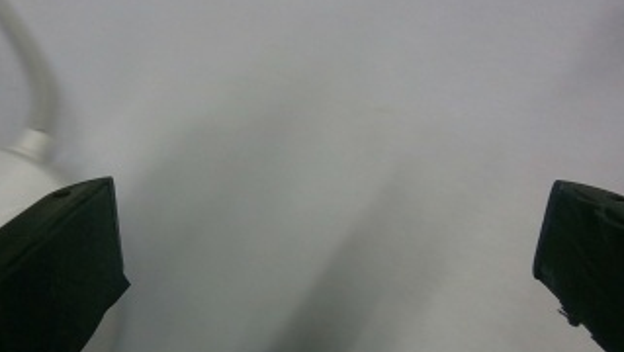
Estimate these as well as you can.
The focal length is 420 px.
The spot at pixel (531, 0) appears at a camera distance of 23.3 cm.
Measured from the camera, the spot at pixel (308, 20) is 21.5 cm away.
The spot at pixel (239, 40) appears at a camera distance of 20.6 cm.
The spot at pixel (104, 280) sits 8.0 cm from the camera.
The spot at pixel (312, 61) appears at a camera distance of 20.4 cm.
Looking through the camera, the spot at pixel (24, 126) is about 17.6 cm away.
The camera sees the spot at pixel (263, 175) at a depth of 17.7 cm.
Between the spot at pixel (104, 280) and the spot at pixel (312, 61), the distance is 15.0 cm.
